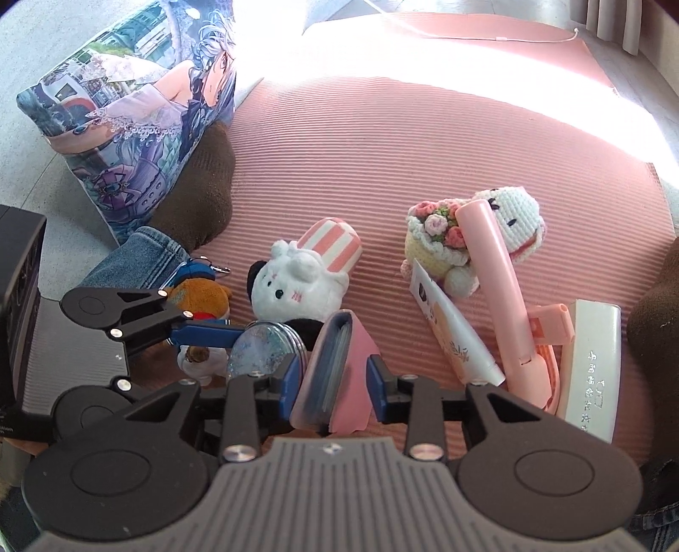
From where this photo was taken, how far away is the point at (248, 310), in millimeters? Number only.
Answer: 324
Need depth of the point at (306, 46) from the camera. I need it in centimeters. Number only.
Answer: 62
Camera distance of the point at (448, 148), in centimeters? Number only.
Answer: 34
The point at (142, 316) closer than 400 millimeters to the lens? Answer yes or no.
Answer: Yes
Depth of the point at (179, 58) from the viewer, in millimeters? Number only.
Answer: 244
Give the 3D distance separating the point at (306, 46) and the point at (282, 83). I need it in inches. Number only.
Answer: 7
